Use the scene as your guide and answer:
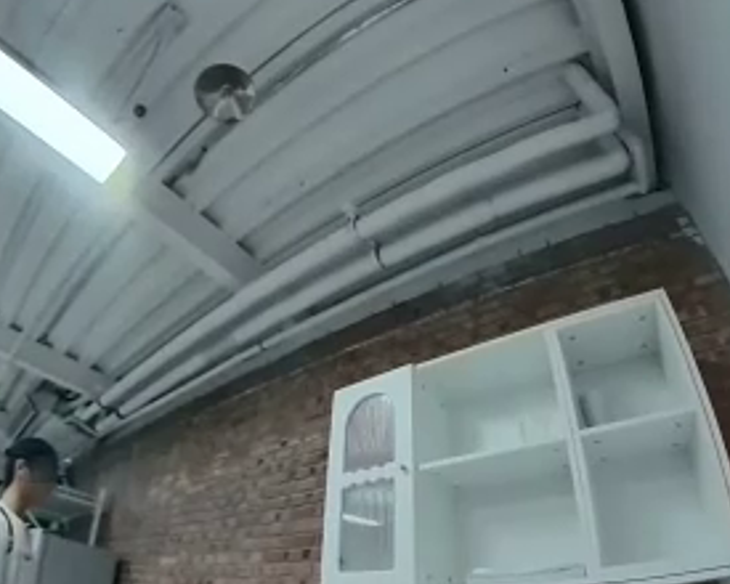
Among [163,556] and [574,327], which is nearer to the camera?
[574,327]

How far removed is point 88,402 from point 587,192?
11.596 ft

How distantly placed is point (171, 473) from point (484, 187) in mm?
2366

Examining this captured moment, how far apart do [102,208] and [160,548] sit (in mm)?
1919

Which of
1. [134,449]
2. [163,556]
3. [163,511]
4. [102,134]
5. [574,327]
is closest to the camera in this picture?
[574,327]

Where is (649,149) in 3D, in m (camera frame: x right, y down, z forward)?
(1.066, -0.621, 1.433)

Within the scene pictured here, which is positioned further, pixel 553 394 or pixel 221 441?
pixel 221 441

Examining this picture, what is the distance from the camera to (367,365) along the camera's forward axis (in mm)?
1789

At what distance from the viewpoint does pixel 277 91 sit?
1.69m

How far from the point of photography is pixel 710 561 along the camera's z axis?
0.47 meters

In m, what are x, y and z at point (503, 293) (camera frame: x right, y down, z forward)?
(0.551, -0.012, 1.609)

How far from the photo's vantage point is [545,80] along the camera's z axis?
5.130ft

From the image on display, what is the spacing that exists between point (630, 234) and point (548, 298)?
0.42 m

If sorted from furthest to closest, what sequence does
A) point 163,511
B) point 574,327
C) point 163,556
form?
point 163,511 > point 163,556 > point 574,327

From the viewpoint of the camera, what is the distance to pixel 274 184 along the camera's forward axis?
196.3cm

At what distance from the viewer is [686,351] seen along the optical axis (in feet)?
2.51

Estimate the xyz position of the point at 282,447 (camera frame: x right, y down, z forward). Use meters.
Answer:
(-0.399, 0.710, 1.777)

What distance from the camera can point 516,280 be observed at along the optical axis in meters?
1.62

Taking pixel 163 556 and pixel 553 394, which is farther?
pixel 163 556

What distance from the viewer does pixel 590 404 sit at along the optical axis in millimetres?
859

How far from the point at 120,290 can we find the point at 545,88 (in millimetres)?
2514

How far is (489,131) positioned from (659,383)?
1.22m

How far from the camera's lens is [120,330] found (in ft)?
8.88
